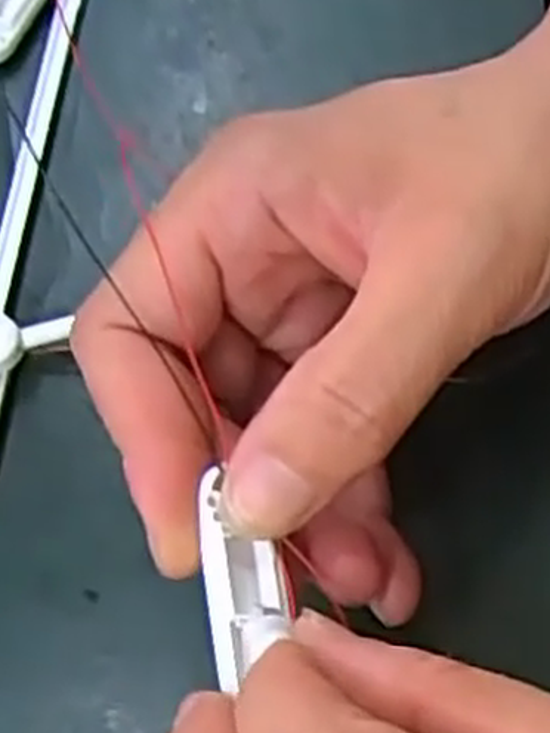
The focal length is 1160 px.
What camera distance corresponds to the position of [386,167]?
213mm

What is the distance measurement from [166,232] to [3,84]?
0.123 meters

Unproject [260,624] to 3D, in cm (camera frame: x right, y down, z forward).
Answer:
(-0.2, 4.5, 20.2)

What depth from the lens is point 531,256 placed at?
8.01 inches

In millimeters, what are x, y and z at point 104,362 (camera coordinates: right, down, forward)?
(-30, 0, 213)

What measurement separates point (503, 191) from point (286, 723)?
101 mm

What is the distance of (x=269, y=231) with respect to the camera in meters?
0.215

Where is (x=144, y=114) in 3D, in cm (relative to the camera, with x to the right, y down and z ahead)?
(-3.2, -6.4, 31.0)

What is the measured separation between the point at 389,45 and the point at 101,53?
0.075 metres

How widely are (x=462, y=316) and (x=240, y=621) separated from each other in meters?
0.066

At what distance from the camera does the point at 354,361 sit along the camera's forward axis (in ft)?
0.647

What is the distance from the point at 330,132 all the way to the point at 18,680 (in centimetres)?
13.9

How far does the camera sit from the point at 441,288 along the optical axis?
0.197 metres

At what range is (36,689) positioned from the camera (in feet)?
0.860

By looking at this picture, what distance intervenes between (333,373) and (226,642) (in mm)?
50

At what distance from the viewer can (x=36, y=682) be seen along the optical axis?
0.263 metres

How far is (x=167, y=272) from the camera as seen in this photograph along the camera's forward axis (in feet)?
0.700

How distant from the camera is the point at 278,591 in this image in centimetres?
20.5
